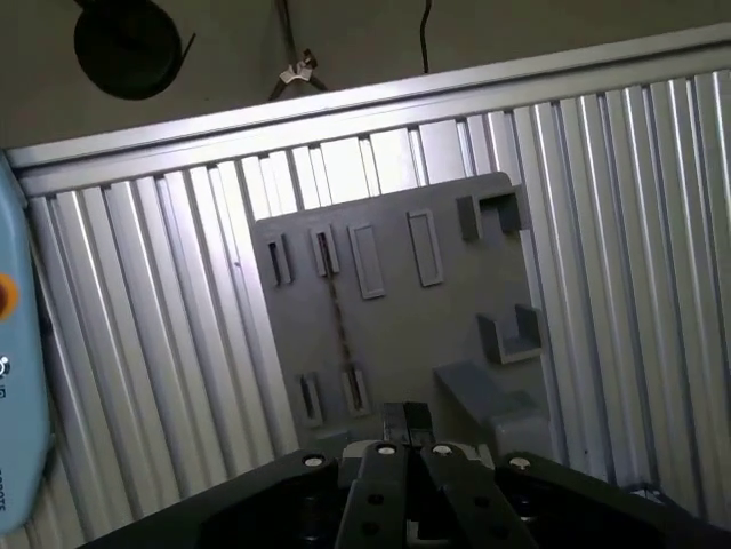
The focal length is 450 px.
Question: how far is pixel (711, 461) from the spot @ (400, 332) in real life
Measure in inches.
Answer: 12.2

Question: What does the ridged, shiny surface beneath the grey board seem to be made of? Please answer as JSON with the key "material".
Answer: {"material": "metal"}

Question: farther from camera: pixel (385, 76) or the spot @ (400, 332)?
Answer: pixel (385, 76)

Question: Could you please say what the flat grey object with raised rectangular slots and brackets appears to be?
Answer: It appears to be a grey board or fixture plate with slots and holders on it.

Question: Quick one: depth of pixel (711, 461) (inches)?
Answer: 15.8

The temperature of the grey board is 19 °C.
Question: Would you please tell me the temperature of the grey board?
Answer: 19 °C

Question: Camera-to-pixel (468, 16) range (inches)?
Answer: 43.6

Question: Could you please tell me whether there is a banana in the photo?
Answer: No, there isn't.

